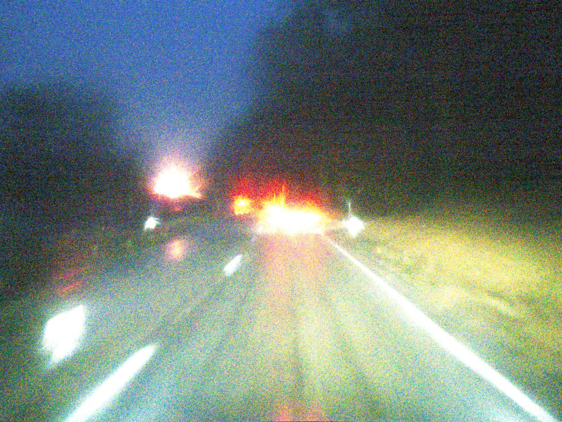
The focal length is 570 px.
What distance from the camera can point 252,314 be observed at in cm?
831

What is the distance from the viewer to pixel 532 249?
1020cm

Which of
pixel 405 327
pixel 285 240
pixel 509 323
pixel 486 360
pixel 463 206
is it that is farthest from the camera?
pixel 285 240

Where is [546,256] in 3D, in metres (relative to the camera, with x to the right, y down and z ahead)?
(4.53, 0.75, 9.55)

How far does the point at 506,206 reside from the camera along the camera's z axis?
15172 mm

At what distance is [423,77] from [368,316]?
18199 millimetres

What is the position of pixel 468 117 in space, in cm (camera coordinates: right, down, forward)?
(731, -347, 2182)

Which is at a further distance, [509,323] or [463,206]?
[463,206]

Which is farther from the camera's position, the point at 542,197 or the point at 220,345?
the point at 542,197

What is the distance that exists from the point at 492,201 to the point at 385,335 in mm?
11758

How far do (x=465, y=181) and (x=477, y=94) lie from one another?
133 inches

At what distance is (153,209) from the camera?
85.3 ft

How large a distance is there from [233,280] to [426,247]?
21.5 ft

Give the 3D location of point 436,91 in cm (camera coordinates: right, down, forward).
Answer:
(661, -484, 2384)

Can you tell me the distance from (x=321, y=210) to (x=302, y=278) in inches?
580

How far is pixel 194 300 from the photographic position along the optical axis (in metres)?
9.59

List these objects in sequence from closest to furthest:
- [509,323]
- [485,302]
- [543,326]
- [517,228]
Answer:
[543,326]
[509,323]
[485,302]
[517,228]

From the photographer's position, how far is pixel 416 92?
80.7 ft

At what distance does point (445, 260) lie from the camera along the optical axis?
13496 millimetres

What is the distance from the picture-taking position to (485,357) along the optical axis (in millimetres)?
5872

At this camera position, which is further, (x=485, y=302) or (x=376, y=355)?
(x=485, y=302)

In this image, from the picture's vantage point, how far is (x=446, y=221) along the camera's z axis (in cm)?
1819

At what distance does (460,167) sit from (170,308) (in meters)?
15.3
